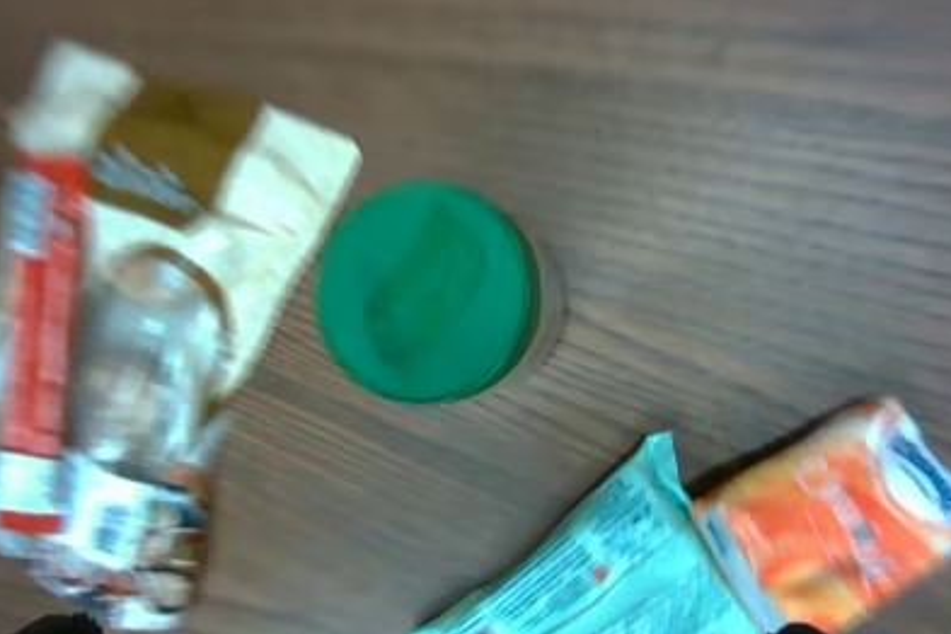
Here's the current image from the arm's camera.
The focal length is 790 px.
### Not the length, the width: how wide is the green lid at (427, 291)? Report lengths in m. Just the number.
0.064

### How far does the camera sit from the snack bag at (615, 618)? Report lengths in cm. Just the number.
27.7

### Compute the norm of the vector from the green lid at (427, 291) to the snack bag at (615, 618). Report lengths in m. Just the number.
0.139

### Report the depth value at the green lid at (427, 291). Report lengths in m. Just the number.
0.223

